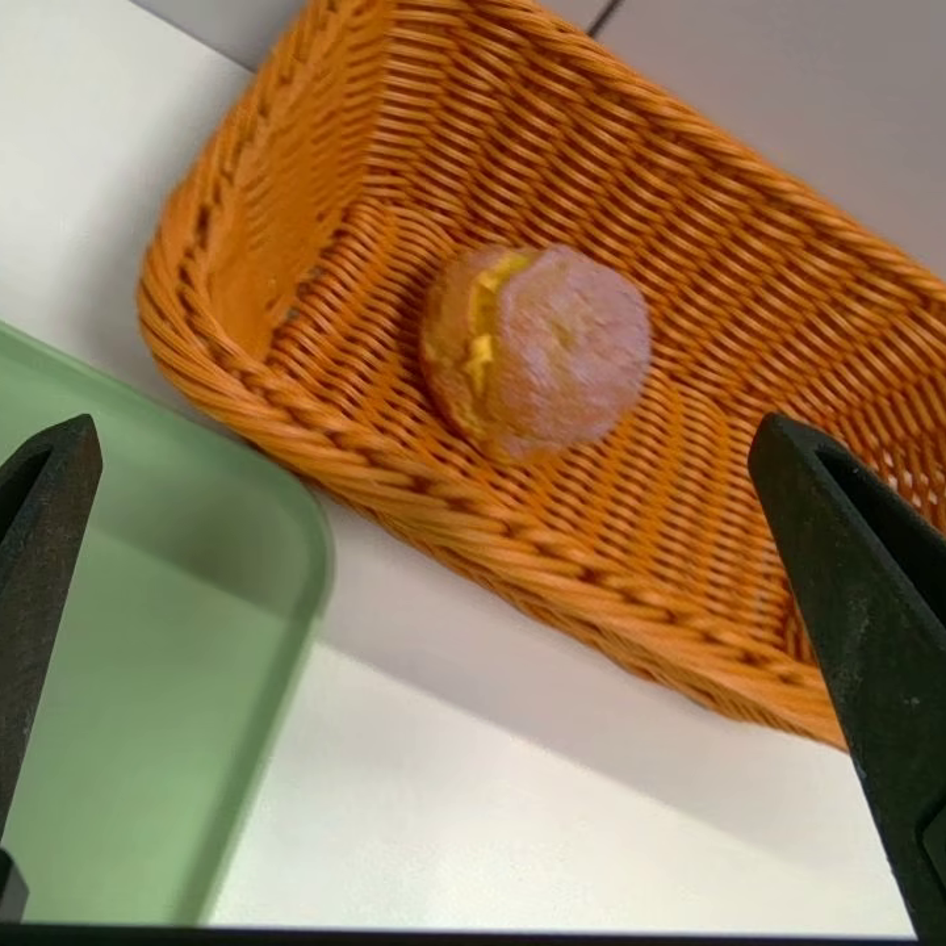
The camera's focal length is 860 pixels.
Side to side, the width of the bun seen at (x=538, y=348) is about 2.9in.
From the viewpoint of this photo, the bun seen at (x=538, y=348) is 10.3in away.
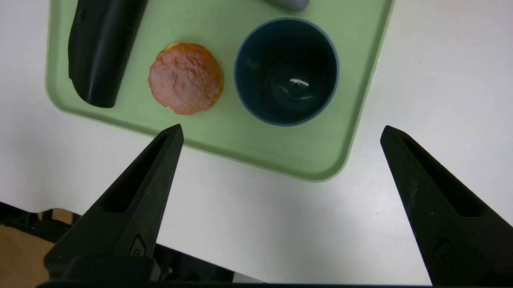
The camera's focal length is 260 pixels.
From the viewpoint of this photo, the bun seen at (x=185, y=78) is 9.4in away.
